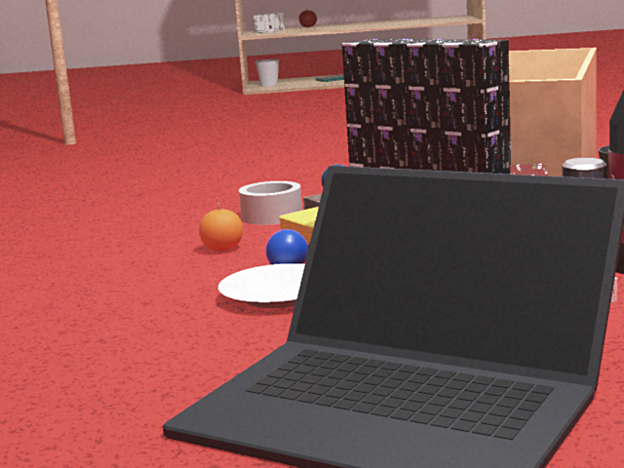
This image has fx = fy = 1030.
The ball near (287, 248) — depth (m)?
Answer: 1.34
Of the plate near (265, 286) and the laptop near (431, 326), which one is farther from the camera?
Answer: plate
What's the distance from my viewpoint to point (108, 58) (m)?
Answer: 4.44
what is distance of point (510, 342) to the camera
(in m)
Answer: 0.98
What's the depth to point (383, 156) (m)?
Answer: 1.32
